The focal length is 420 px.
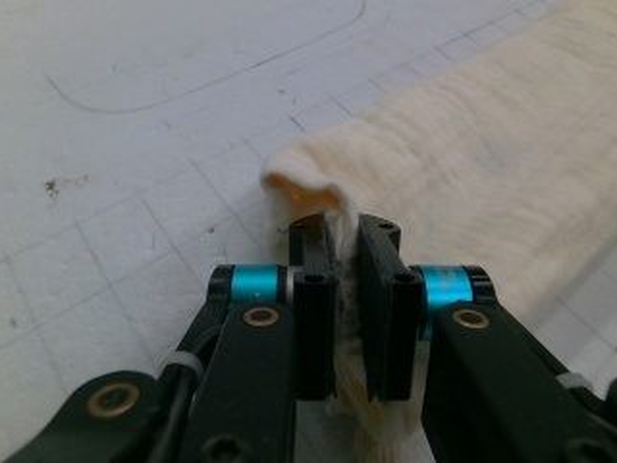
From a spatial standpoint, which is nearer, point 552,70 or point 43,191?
point 43,191

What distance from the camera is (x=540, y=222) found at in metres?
0.114

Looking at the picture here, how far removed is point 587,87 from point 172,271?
171 millimetres

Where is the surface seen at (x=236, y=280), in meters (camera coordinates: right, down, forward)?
(-0.014, 0.010, 0.083)

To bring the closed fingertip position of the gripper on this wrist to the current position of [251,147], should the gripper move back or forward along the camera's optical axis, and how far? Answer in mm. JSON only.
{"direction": "forward", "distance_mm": 29}

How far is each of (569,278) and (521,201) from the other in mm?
24

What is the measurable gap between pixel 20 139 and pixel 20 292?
0.191ft

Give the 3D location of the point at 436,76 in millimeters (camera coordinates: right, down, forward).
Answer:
(50, -61, 165)

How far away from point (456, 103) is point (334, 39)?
64 mm

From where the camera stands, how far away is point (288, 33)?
0.592 feet

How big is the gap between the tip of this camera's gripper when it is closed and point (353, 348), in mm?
30

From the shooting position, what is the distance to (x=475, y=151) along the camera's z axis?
0.133 metres

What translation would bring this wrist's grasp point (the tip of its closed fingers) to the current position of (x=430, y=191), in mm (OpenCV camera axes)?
(27, -18, 4)

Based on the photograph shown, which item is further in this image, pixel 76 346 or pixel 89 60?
pixel 89 60

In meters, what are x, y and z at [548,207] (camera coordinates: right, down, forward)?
(0.067, -0.007, 0.118)

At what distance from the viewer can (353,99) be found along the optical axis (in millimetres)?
160

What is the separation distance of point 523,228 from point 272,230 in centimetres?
6.7

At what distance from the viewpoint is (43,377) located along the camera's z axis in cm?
9.8

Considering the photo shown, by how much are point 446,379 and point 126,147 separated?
0.397ft

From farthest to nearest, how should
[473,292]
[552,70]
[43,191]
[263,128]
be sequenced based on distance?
[552,70] → [263,128] → [43,191] → [473,292]

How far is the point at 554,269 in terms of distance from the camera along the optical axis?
0.350 ft

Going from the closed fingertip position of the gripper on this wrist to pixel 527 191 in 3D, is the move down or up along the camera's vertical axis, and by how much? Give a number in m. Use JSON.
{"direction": "up", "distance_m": 0.019}

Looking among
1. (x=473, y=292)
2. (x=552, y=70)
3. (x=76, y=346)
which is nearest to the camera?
(x=473, y=292)

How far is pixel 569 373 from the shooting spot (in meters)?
0.061

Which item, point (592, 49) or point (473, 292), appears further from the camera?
point (592, 49)

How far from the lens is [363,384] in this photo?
86 mm

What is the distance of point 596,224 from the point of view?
0.122 metres
